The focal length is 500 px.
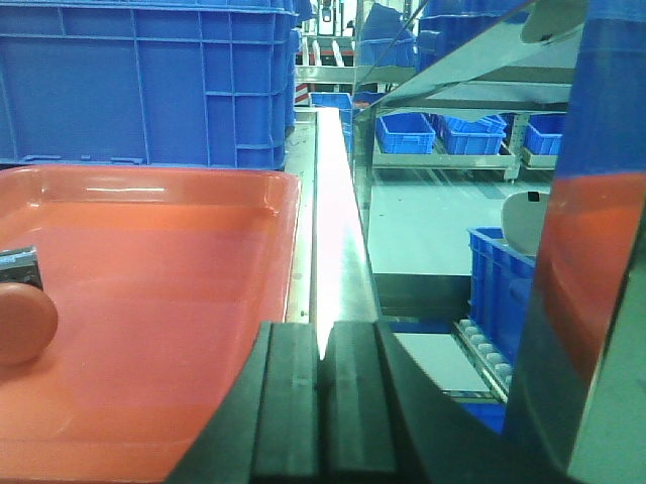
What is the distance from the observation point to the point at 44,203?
0.44 meters

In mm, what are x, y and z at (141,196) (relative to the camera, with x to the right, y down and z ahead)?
(-160, -26, 446)

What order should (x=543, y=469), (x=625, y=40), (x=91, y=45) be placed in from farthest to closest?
(x=91, y=45), (x=625, y=40), (x=543, y=469)

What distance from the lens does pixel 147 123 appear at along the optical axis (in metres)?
0.52

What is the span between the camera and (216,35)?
488 mm

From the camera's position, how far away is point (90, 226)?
403mm

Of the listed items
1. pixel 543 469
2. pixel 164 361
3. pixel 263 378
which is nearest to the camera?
pixel 543 469

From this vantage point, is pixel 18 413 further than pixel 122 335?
No

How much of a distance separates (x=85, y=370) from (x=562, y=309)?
8.45 inches

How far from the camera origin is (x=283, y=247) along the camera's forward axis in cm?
30.3

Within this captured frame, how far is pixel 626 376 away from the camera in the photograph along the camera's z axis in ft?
0.47

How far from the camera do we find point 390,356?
3.81 inches

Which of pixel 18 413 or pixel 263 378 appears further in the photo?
pixel 18 413

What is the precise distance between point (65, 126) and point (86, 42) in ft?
0.30

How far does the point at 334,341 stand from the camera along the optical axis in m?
0.10

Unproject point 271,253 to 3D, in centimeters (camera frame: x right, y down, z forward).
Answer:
(-3.1, 1.7, 30.6)

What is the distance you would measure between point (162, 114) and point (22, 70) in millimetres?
140

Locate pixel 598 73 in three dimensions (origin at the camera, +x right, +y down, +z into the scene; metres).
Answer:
(0.082, -0.046, 0.150)

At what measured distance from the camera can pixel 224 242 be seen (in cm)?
38.4

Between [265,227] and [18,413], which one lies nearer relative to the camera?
[18,413]

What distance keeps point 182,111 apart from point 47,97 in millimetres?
136

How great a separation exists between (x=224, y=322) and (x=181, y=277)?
6.4 centimetres

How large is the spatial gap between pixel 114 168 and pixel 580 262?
39.5cm
